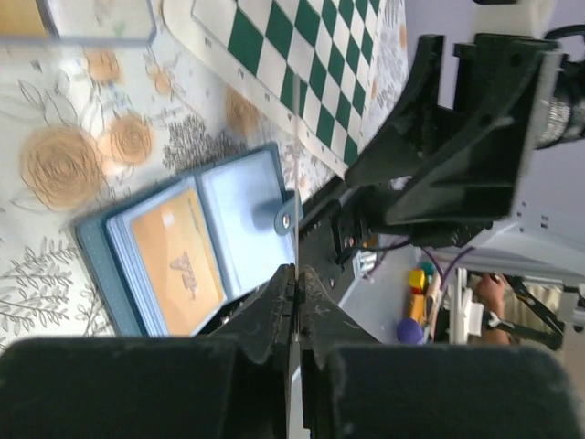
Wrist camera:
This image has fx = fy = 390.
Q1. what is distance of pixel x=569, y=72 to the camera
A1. Roughly 24.8 cm

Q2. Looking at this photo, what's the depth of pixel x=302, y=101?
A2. Roughly 37.9 cm

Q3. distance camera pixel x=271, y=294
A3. Roughly 11.0 cm

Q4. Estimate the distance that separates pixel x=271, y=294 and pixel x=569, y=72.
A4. Roughly 25.8 cm

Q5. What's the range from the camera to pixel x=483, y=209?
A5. Roughly 24.0 cm

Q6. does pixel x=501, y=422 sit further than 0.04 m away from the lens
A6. Nope

